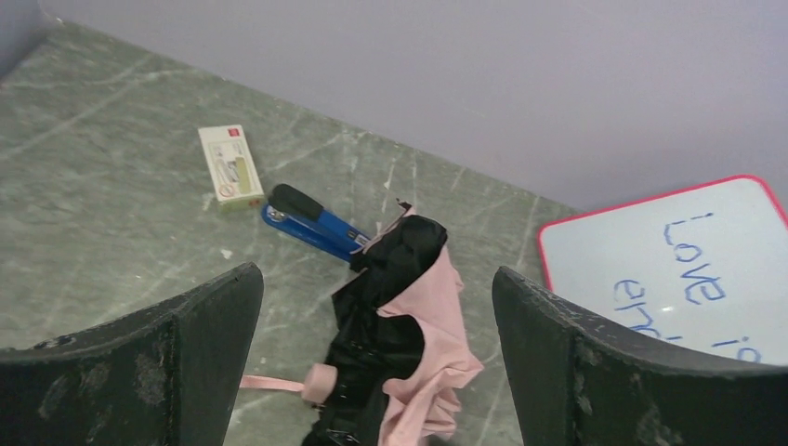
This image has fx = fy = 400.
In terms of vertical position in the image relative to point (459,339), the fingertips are further up.
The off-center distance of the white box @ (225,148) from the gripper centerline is 21.1 centimetres left.
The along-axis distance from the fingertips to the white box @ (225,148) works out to 31.6 centimetres.
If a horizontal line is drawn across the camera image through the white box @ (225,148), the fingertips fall below it.
